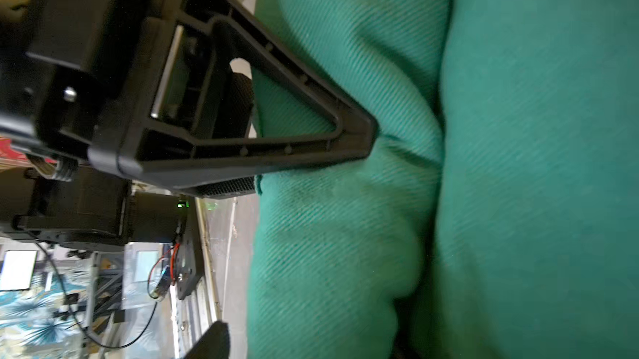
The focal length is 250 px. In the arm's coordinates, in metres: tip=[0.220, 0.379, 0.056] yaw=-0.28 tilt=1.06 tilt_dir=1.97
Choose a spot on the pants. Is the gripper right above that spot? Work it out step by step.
Pants: pixel (527, 165)
Going straight down, the gripper lands at: (294, 333)
Gap right in the image ≈ 0.075 m
Gap up in the image ≈ 0.046 m
Image right, in the arm's axes = (cos(yaw), sin(yaw)) = (cos(-0.28), sin(-0.28)) = (0.961, -0.276)
Image up, in the arm's axes = (-sin(yaw), cos(yaw)) = (0.276, 0.961)
Move = gap right · image right + gap up · image up = 0.075 · (0.961, -0.276) + 0.046 · (0.276, 0.961) = (0.085, 0.024) m
New position = tip + move = (0.220, 0.379) + (0.085, 0.024) = (0.305, 0.403) m
Length of the move = √(0.085² + 0.024²) = 0.088 m
Lined up (within 0.02 m)? 0.088 ≥ 0.02, so no
